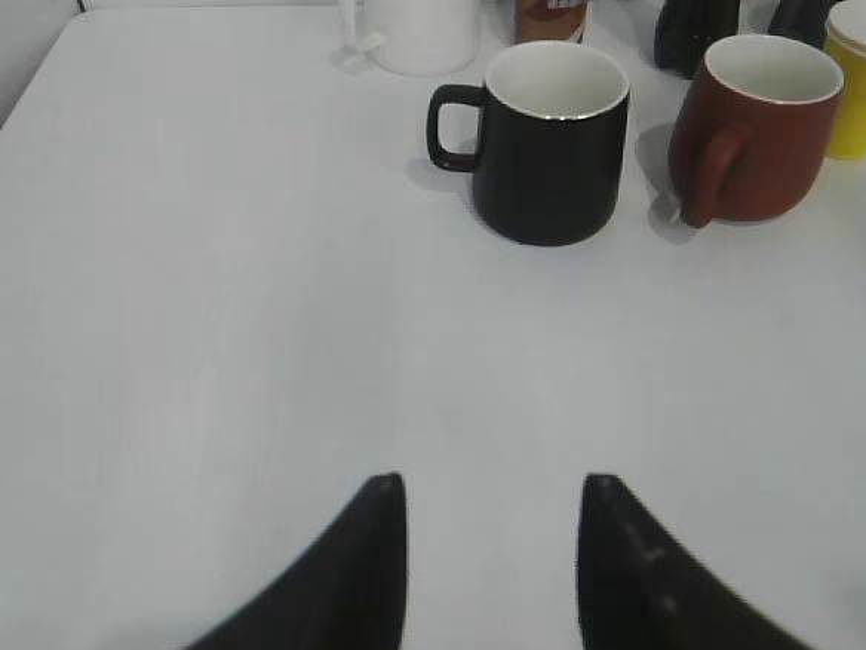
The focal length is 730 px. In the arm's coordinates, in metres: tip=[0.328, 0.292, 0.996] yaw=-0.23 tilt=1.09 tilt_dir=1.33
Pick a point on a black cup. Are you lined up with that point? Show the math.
Black cup: pixel (541, 137)
Where the gripper would land if lowered straight down: below the picture
Gap right in the picture ~ 0.034 m
Gap up in the picture ~ 0.278 m
Picture right, in the arm's axes = (cos(yaw), sin(yaw)) = (cos(-0.23), sin(-0.23)) = (0.974, -0.228)
Picture up, in the arm's axes = (-sin(yaw), cos(yaw)) = (0.228, 0.974)
Move = gap right * picture right + gap up * picture up = 0.034 * (0.974, -0.228) + 0.278 * (0.228, 0.974) = (0.097, 0.263) m
Goal = tip + move = (0.328, 0.292) + (0.097, 0.263) = (0.425, 0.555) m
Distance to move = sqrt(0.097**2 + 0.263**2) = 0.280 m
Lined up (within 0.02 m)? 0.280 >= 0.02, so no
